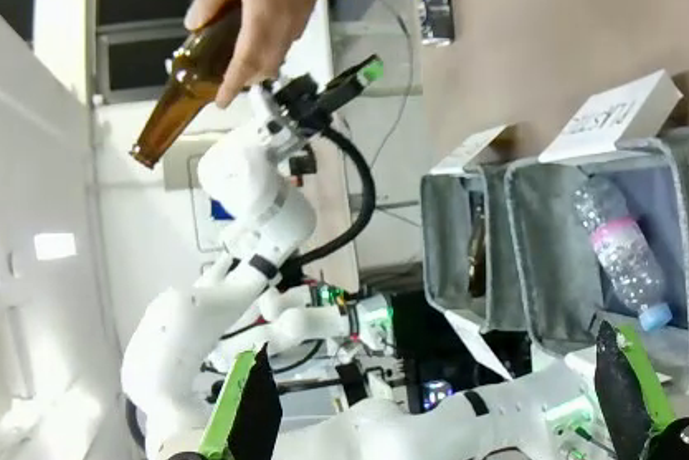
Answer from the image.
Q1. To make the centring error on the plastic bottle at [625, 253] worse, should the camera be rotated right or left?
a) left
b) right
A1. a

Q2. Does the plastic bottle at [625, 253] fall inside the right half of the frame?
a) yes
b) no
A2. a

